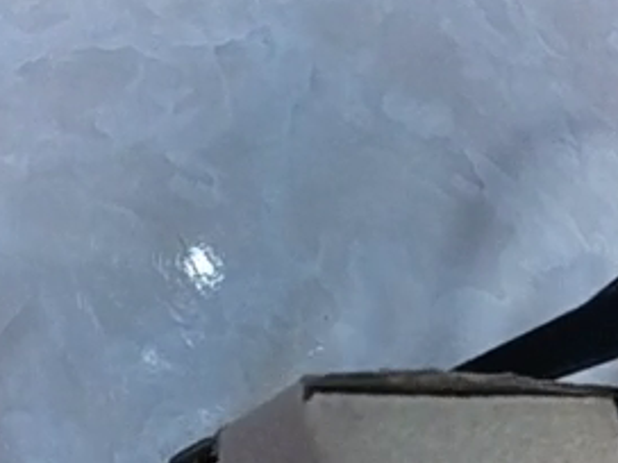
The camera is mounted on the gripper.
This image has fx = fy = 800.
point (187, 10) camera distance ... 0.234 m
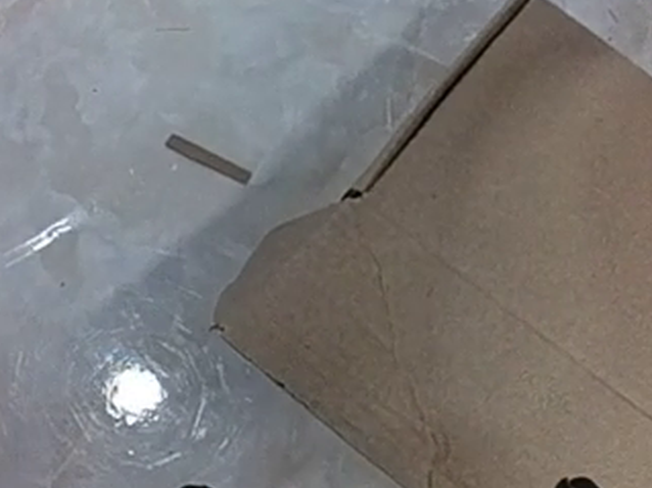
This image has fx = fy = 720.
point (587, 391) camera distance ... 0.169 m
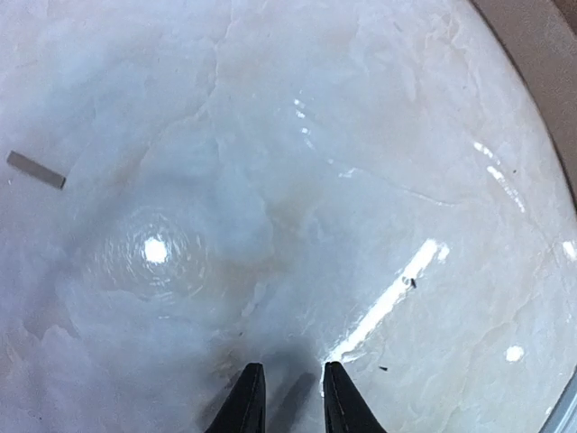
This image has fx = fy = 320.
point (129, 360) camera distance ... 0.090 m
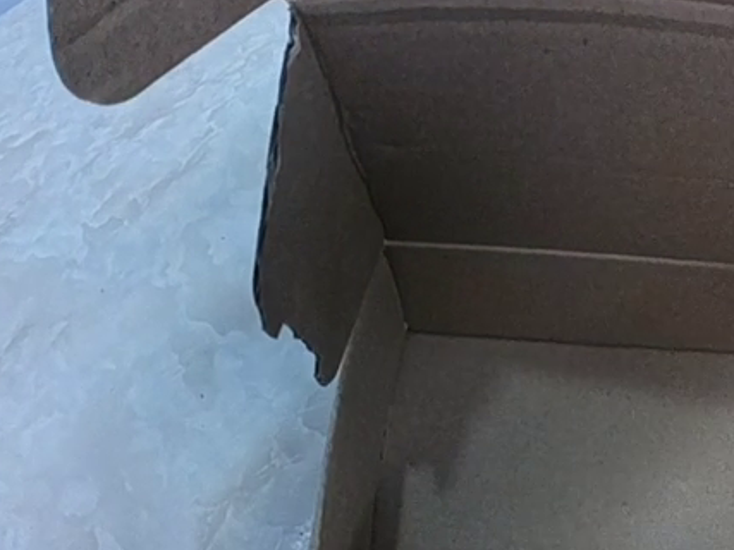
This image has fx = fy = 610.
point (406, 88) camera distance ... 0.111 m
